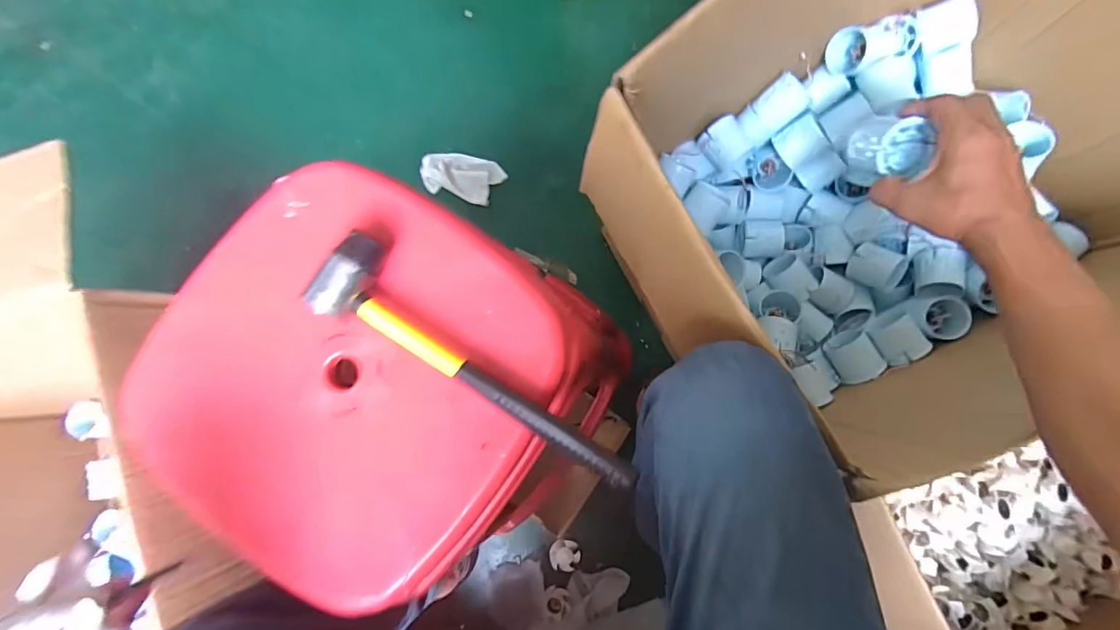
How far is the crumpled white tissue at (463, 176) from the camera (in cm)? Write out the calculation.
Edges: (421, 158), (507, 179)
Actual span across the line of sight ≈ 14.8 cm
Apparent span = √((507 − 421)² + (179 − 158)²) = 89 px
Focal length ≈ 490 px
Distance = focal length × actual span / apparent span = 490 × 14.8 / 89 = 81.5 cm
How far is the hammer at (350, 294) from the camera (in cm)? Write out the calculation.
Edges: (309, 285), (635, 474)
Actual span across the line of sight ≈ 24.9 cm
Apparent span = √((635 − 309)² + (474 − 285)²) = 377 px
Distance = focal length × actual span / apparent span = 490 × 24.9 / 377 = 32.4 cm
